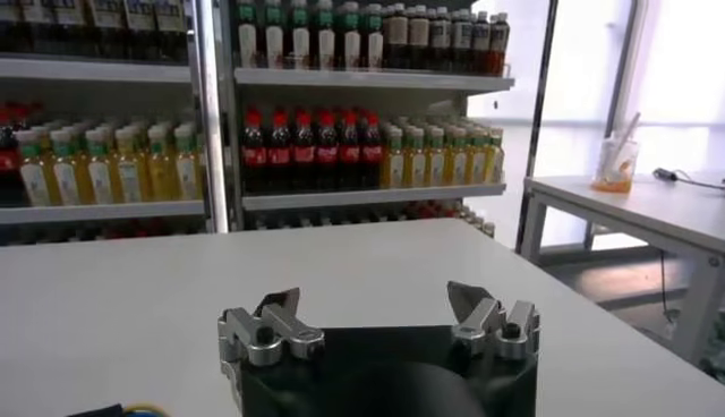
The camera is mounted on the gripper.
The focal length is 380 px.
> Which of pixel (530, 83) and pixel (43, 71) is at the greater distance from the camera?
It would be pixel (530, 83).
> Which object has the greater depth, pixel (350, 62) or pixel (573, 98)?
Looks like pixel (573, 98).
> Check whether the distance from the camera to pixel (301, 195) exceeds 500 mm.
Yes
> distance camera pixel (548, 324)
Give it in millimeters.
Approximately 412 mm.
